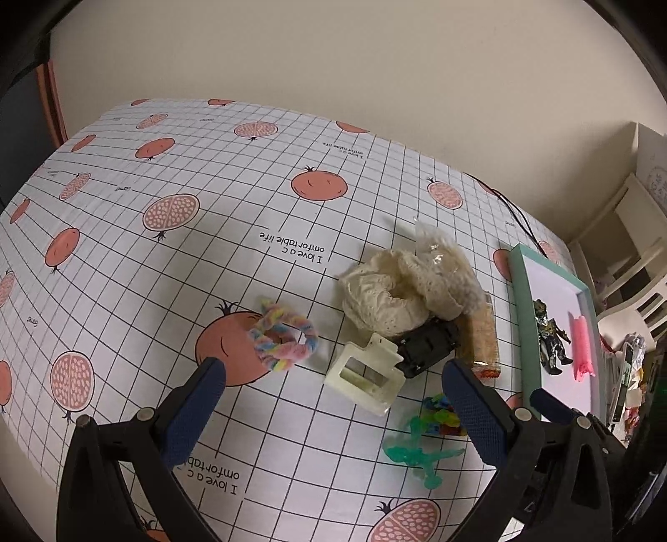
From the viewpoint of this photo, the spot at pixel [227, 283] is 8.4 in away.
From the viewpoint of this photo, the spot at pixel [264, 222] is 10.0 in away.
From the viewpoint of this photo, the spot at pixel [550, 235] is 15.7 in away.
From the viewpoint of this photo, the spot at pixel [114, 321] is 6.6 in away.
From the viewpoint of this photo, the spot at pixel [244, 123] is 14.0 in away.
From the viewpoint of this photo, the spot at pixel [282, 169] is 12.0 in away.
